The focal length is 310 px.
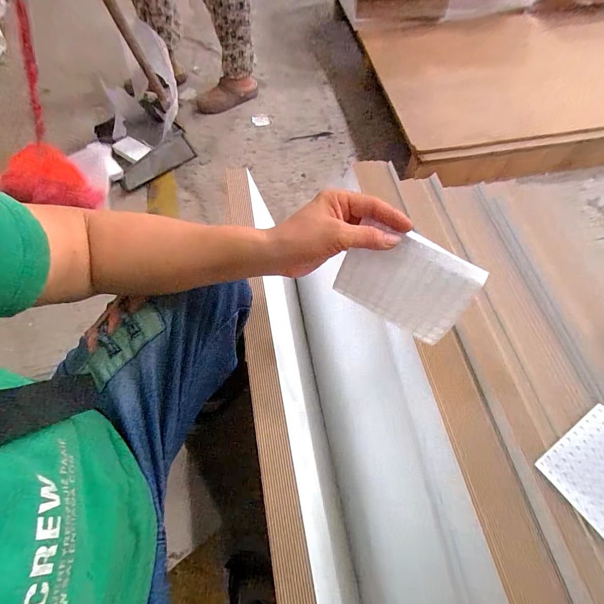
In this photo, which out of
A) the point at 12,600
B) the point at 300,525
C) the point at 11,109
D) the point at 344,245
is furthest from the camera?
the point at 11,109

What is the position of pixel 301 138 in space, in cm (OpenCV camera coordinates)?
(-0.1, -60.4, 115.4)

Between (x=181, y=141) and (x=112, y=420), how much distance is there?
0.999 m

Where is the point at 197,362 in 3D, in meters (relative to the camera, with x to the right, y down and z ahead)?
(-0.126, 0.073, 0.378)

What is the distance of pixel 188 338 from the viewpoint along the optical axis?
1.189 feet

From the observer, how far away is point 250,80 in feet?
3.932

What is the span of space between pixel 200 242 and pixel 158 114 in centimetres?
103.2

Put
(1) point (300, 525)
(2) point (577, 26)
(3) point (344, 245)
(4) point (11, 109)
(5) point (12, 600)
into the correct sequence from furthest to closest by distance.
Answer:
(4) point (11, 109) → (2) point (577, 26) → (1) point (300, 525) → (3) point (344, 245) → (5) point (12, 600)

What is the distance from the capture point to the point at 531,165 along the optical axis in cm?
96.0

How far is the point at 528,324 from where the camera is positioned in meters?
0.469

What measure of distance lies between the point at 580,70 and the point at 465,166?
70.6cm

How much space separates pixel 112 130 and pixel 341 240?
119.9 centimetres

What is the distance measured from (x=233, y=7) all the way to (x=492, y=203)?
1.031 metres

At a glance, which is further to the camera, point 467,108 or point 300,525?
point 467,108

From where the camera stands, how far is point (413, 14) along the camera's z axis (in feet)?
3.916

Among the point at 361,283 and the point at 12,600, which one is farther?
the point at 361,283

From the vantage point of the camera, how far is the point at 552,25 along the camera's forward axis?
1.151 m

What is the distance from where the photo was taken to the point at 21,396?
0.623ft

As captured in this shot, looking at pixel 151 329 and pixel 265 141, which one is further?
pixel 265 141

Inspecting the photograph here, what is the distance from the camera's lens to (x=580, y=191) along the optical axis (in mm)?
970

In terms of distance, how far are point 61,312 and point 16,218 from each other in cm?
69.3

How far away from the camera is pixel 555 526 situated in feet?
1.181

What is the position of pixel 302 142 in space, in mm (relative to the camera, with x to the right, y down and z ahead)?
(3, -586, 1149)
